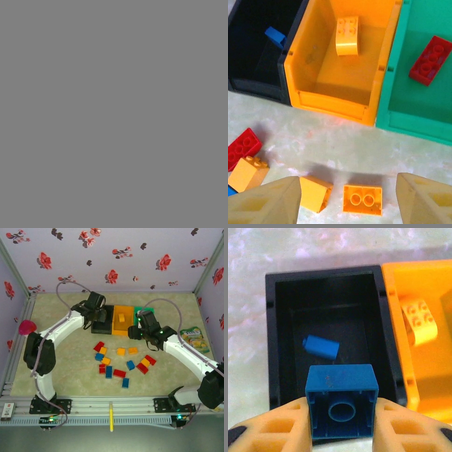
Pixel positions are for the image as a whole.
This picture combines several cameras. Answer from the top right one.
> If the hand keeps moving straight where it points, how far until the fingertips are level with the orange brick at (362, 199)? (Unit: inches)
3.5 in
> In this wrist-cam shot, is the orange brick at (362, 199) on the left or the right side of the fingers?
right
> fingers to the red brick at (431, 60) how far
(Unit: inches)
8.8 in
